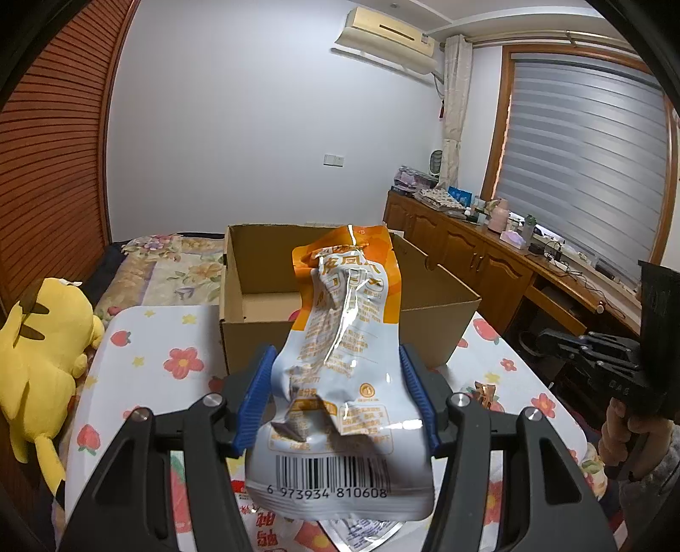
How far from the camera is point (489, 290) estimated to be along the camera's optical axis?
139.8 cm

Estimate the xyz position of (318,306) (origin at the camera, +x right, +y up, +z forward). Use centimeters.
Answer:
(-1.0, -1.2, 12.8)

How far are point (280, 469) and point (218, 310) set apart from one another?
0.366 metres

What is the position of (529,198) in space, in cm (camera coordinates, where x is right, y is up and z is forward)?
(140.0, 61.1, 145.6)

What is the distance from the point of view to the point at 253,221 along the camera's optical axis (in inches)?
80.26

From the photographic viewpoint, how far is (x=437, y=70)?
1.722m

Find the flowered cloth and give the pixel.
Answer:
(160, 339)

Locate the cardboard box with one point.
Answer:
(251, 343)

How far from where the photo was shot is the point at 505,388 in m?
0.324

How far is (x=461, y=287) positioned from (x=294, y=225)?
0.273 meters

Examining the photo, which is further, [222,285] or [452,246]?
[452,246]

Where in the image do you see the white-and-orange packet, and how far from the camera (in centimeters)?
[345,331], 10.3 centimeters

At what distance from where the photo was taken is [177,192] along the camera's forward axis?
1666 mm

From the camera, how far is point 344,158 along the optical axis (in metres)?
2.038

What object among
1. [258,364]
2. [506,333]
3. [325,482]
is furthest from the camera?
[506,333]

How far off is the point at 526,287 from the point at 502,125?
1339 mm

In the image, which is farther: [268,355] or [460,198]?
[460,198]

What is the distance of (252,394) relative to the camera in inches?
3.17

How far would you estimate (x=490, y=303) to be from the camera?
4.570 feet

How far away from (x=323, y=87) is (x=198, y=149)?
1.083 metres
